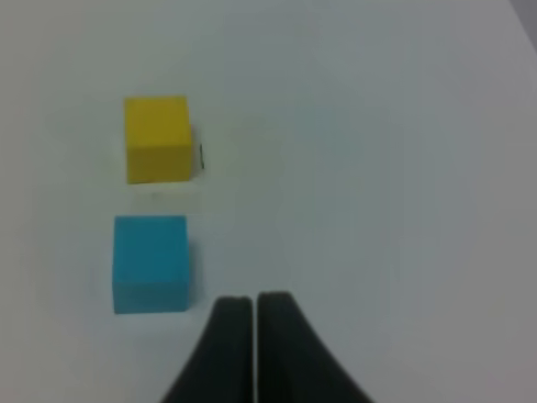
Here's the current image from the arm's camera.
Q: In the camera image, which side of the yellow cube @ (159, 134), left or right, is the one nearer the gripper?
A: right
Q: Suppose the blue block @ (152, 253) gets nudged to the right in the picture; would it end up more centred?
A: yes
